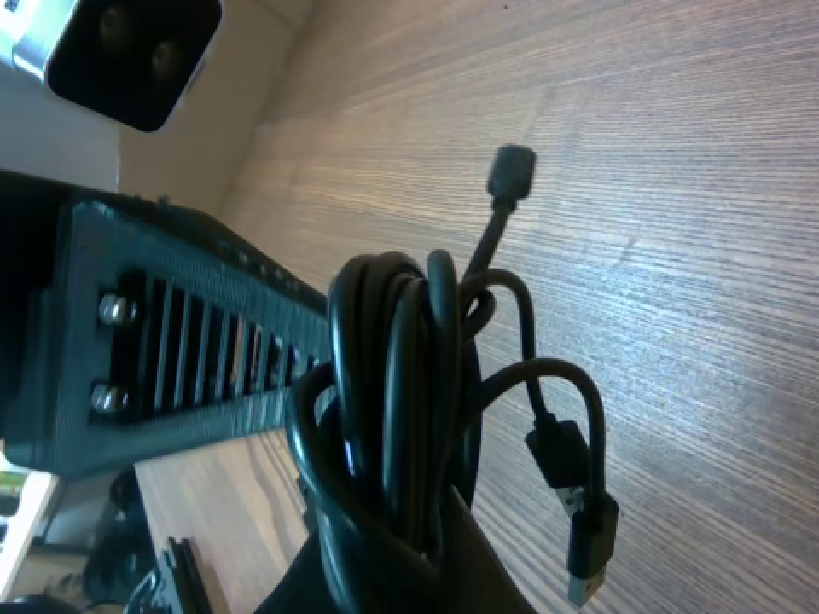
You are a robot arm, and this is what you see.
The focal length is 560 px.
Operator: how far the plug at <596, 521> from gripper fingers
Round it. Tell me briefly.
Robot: Measured at the fingertips, my distance to the plug at <596, 521> is 3 in.
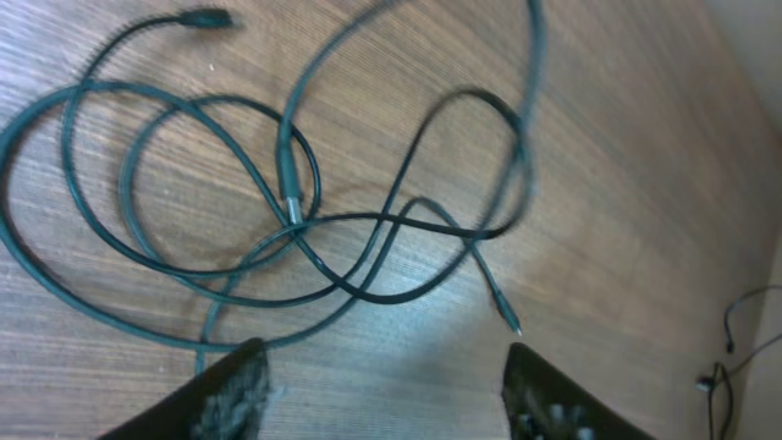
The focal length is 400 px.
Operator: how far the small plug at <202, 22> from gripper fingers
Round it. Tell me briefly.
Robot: Measured at the fingertips, my distance to the small plug at <202, 22> is 7 in.
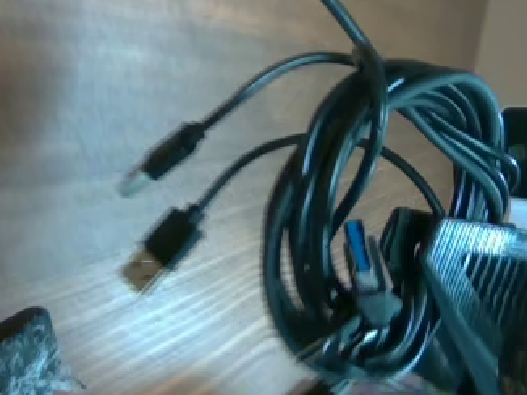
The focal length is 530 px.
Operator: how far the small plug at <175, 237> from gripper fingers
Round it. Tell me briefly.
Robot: Measured at the fingertips, my distance to the small plug at <175, 237> is 3 in.
